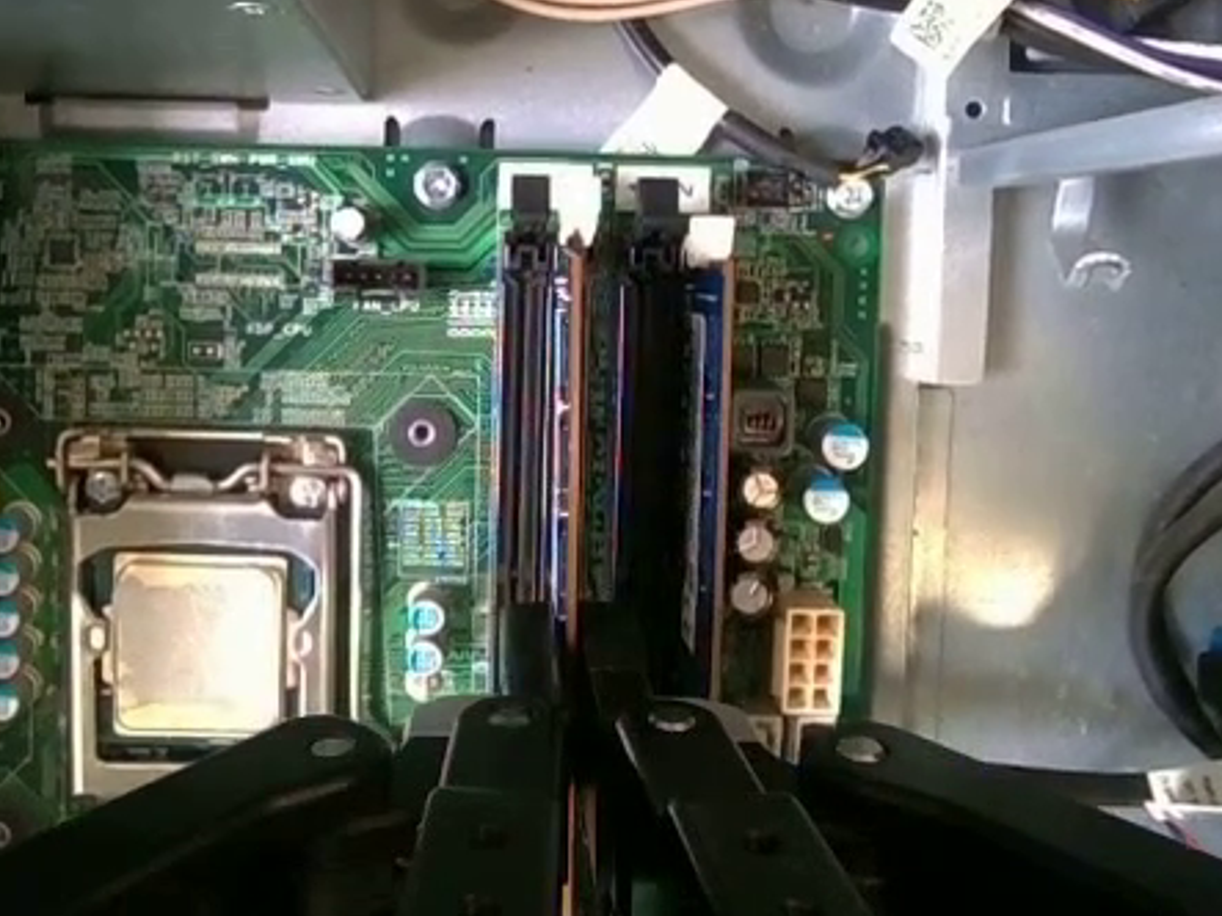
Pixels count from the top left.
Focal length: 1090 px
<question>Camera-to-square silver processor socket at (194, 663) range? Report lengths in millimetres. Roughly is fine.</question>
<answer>190 mm</answer>
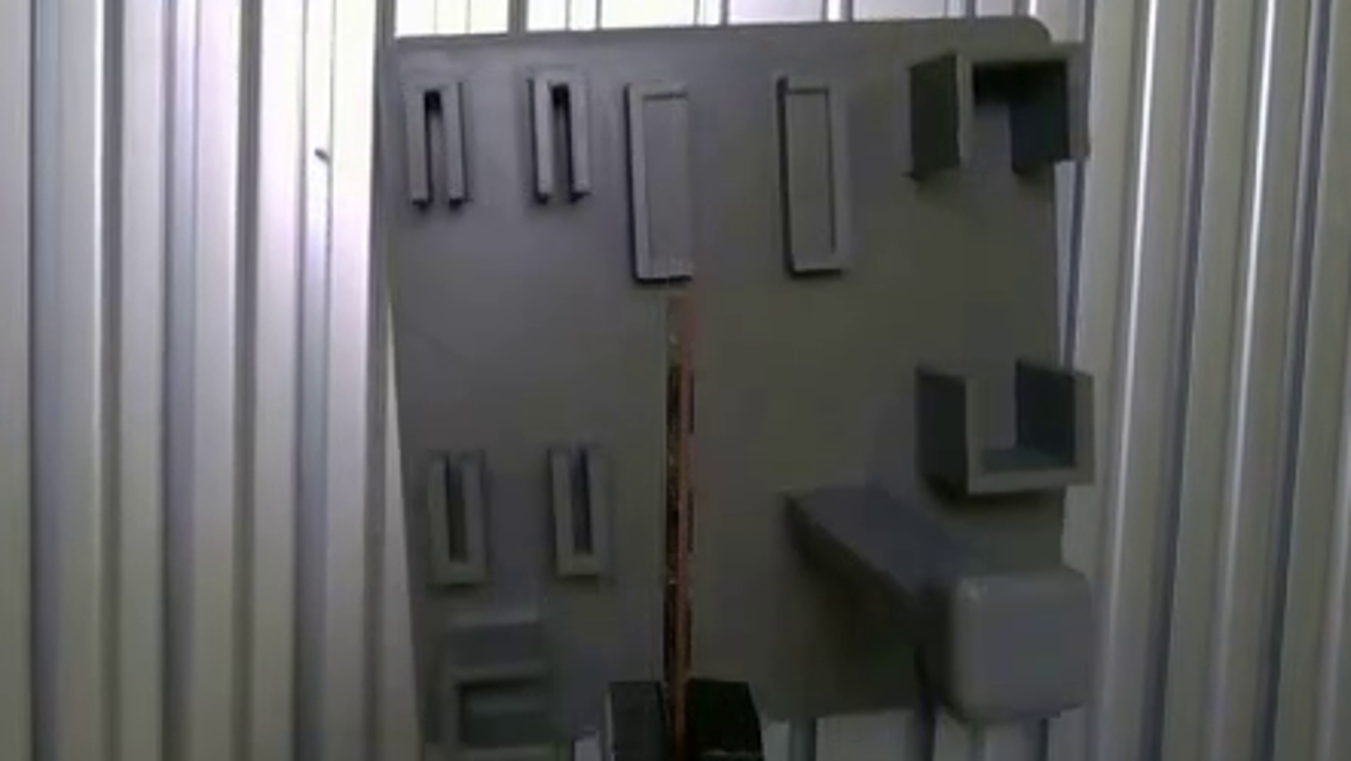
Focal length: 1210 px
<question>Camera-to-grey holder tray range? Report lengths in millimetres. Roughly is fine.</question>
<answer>359 mm</answer>
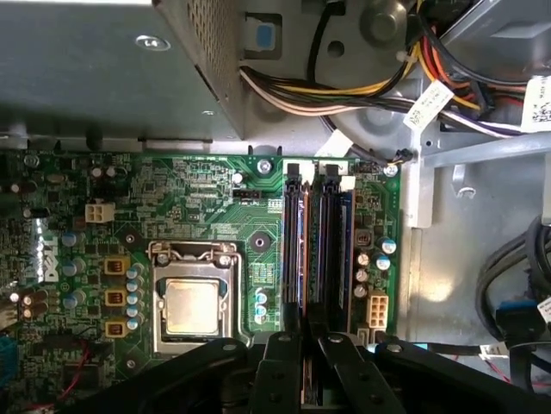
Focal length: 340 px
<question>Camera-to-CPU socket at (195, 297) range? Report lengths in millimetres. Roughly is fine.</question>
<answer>194 mm</answer>
